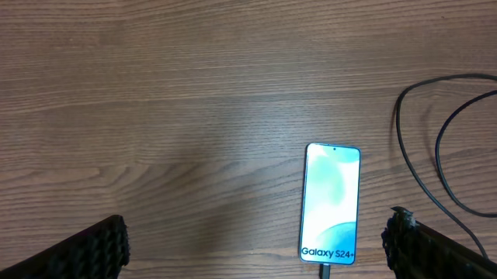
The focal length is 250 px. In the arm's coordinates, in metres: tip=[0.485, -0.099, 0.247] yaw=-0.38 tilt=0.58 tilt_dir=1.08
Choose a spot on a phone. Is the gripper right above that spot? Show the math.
Phone: at (330, 202)
Going straight down, the gripper lands at: (234, 187)
Gap right in the picture ~ 0.129 m
Gap up in the picture ~ -0.018 m
Picture right, in the arm's axes = (cos(yaw), sin(yaw)) = (cos(-0.38), sin(-0.38)) = (0.929, -0.371)
Picture up, in the arm's axes = (-sin(yaw), cos(yaw)) = (0.371, 0.929)
Move = gap right * picture right + gap up * picture up = 0.129 * (0.929, -0.371) + (-0.018) * (0.371, 0.929) = (0.113, -0.065) m
Goal = tip + move = (0.485, -0.099) + (0.113, -0.065) = (0.598, -0.164) m
Length of the move = sqrt(0.113**2 + (-0.065)**2) = 0.130 m
Lined up (within 0.02 m)? 0.130 >= 0.02, so no
